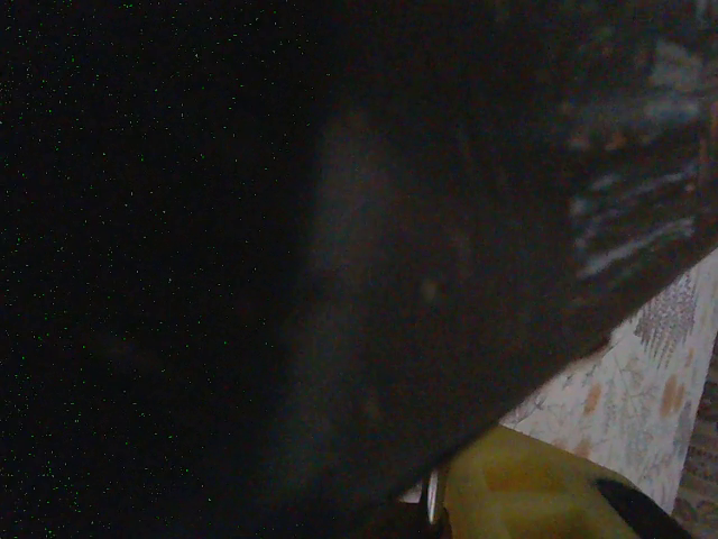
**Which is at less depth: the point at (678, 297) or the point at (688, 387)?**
the point at (678, 297)

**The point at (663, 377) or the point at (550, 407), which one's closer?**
the point at (550, 407)

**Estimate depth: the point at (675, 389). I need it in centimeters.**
about 39.3 cm

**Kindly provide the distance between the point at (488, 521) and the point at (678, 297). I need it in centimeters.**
about 38.1 cm

